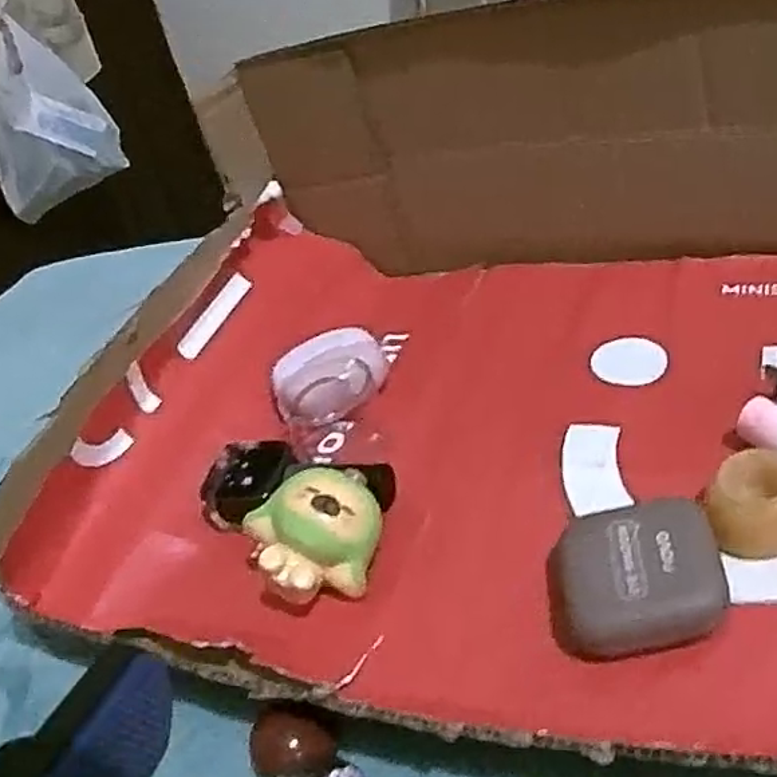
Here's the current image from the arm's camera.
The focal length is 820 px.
**Is the green-yellow toy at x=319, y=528 too big across to fit between gripper fingers set to 6 cm?
A) No B) Yes**
A

**would the cardboard tray at x=714, y=117 travel farther from the camera or closer to it on its way to the brown ball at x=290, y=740?
A) farther B) closer**
B

**If the robot picked up the green-yellow toy, would it need to carry it left or right to reach the cardboard tray at x=714, y=117?
A) right B) left**
A

**With respect to the brown ball, does the cardboard tray at x=714, y=117 appear down or up in the frame?
A) down B) up**
B

